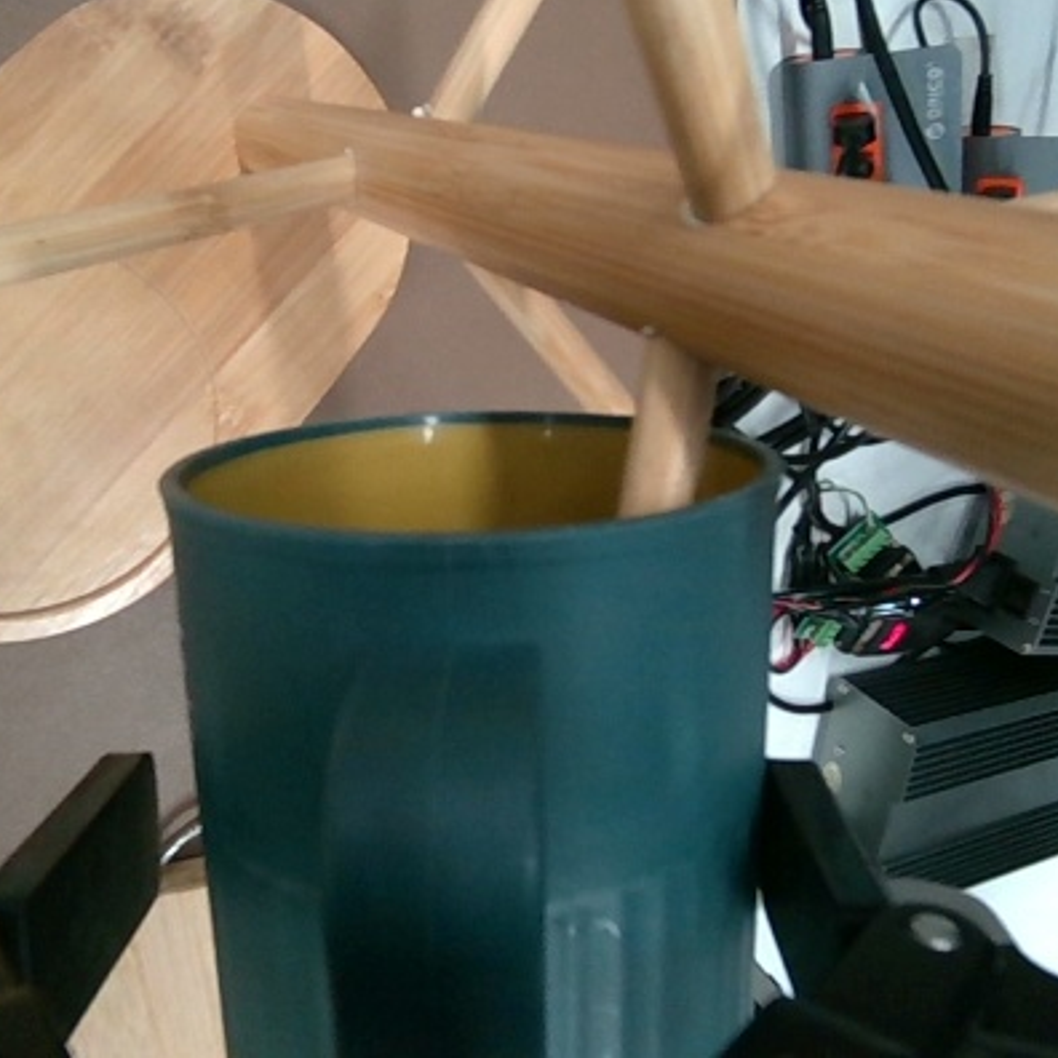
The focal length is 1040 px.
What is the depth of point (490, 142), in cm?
17.0
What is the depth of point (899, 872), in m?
0.531
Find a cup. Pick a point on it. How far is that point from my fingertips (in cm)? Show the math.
Where the fingertips would meet: pixel (459, 819), depth ≈ 16.4 cm
Cup: pixel (476, 690), depth ≈ 10.4 cm
Forward = object depth - fingertip depth = 10.4 - 16.4 = -6.0 cm
Right of the fingertips ≈ 0.6 cm
Down from the fingertips ≈ -3.6 cm
Distance = sqrt(forward^2 + right^2 + down^2) = sqrt((-6.0)^2 + 0.6^2 + (-3.6)^2) = 7.0 cm
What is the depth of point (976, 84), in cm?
45.7
